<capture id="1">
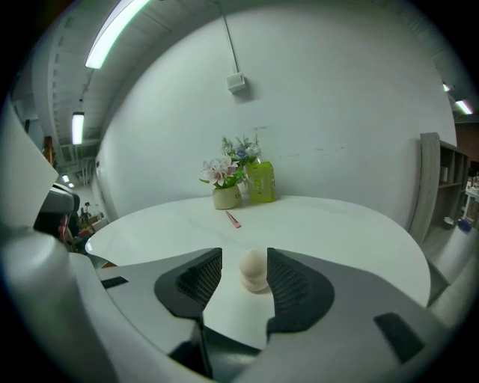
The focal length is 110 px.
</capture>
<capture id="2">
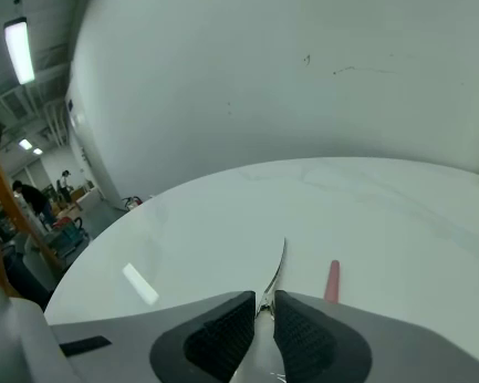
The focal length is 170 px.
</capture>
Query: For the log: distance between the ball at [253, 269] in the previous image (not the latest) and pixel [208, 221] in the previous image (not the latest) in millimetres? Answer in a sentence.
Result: The distance from the ball at [253, 269] in the previous image (not the latest) to pixel [208, 221] in the previous image (not the latest) is 271 mm.
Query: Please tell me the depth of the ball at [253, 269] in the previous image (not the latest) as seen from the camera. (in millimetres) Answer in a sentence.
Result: In camera coordinates, the ball at [253, 269] in the previous image (not the latest) has a depth of 108 mm.
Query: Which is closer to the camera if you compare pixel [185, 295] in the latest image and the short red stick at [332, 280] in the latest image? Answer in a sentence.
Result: The nearer to the camera, of pixel [185, 295] in the latest image and the short red stick at [332, 280] in the latest image, is the short red stick at [332, 280] in the latest image.
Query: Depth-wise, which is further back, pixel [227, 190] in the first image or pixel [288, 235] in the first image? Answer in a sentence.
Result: Comparing how far pixel [227, 190] in the first image and pixel [288, 235] in the first image are from the camera, the farther is pixel [227, 190] in the first image.
